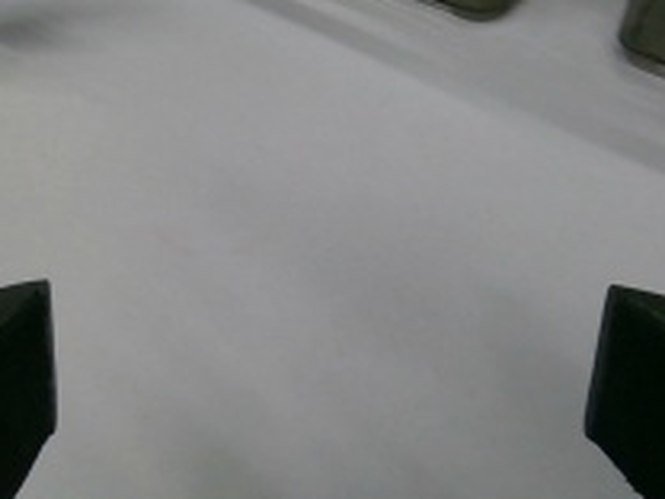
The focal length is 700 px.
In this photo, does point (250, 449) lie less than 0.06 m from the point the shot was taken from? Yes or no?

No.

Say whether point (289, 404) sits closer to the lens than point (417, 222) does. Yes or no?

Yes.

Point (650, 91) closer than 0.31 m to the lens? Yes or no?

Yes.

